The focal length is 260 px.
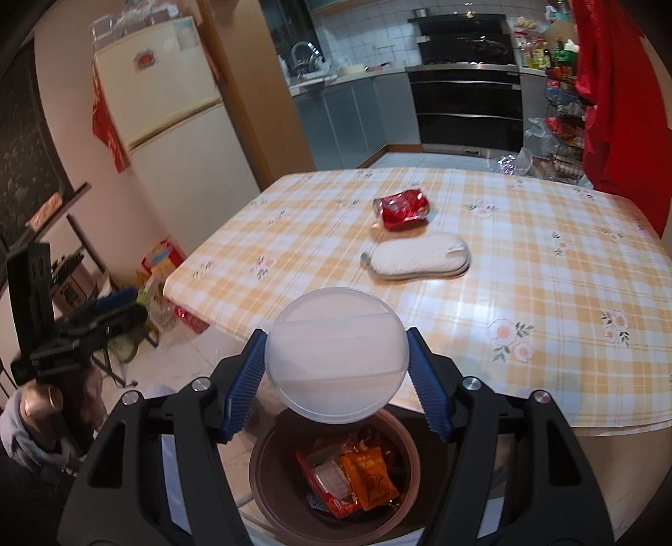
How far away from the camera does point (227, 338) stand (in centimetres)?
105.4

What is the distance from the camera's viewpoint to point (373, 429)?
406 millimetres

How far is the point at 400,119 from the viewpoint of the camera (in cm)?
191.2

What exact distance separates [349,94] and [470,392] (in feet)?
6.57

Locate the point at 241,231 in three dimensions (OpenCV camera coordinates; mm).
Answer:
(-252, -99, 649)

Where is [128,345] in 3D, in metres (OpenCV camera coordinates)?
(-1.195, 0.441, 1.077)

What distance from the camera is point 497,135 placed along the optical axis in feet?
5.03

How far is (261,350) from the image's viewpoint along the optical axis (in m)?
0.11

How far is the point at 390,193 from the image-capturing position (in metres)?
0.58

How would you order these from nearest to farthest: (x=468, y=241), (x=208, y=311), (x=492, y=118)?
(x=468, y=241) < (x=208, y=311) < (x=492, y=118)

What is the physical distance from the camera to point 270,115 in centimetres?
104.9

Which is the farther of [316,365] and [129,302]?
[129,302]

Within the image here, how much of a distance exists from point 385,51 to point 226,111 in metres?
2.05

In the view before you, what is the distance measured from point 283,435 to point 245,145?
3.806 ft

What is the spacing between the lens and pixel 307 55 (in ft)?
5.44

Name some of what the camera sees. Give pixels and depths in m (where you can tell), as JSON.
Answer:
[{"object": "clear round plastic lid", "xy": [336, 355]}, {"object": "fridge", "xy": [169, 138], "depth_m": 0.761}, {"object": "crushed red can", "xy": [402, 208], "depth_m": 0.443}, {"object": "bin", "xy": [268, 462], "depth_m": 0.336}, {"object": "orange snack packet", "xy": [369, 471], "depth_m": 0.337}]

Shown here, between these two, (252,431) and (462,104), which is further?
(462,104)

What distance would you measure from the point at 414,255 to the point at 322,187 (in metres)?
0.43
